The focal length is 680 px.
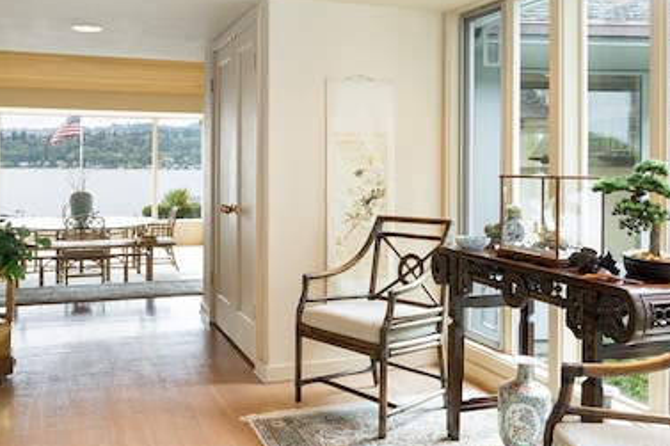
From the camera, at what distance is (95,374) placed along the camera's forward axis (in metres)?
3.97

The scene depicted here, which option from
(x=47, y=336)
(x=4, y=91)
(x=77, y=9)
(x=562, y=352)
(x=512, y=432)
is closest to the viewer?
(x=512, y=432)

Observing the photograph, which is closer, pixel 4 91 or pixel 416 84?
pixel 416 84

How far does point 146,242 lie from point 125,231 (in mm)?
728

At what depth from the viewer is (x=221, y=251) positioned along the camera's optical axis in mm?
4953

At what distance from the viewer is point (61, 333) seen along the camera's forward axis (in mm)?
4974

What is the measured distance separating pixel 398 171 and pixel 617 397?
5.66 ft

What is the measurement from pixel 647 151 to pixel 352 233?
1688 mm

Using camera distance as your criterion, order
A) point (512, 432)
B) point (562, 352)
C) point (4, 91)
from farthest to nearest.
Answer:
point (4, 91)
point (562, 352)
point (512, 432)

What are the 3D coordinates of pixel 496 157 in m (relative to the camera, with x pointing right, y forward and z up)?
(0.91, 3.88, 0.38)

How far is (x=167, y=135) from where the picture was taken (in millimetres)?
11208

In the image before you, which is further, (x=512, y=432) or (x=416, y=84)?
(x=416, y=84)

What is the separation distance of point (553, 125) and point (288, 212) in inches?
58.8

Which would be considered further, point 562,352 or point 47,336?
point 47,336

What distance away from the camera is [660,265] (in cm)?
225

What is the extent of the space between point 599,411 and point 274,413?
1.88 metres

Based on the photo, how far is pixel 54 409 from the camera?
3.36 metres

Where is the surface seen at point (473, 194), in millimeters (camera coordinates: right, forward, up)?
(826, 4108, 174)

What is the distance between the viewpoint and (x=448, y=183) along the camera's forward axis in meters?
4.19

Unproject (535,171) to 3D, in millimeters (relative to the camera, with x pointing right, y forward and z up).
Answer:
(1043, 3581, 271)

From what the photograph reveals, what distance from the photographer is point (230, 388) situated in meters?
3.75

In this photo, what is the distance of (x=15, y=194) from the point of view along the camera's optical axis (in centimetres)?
1021

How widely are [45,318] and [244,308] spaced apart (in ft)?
6.74
